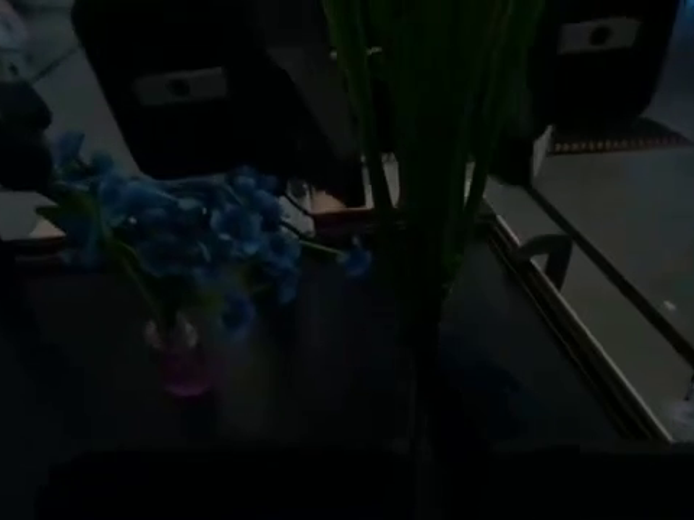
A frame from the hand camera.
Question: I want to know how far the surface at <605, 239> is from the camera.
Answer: 224.9 centimeters

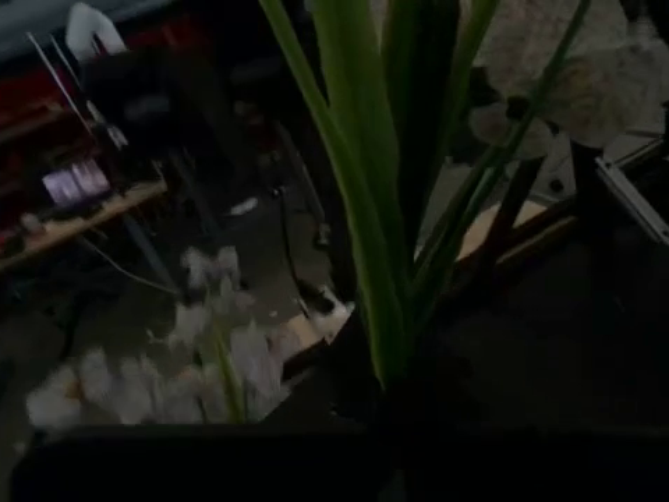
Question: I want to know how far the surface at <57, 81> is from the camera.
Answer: 329.8 centimeters

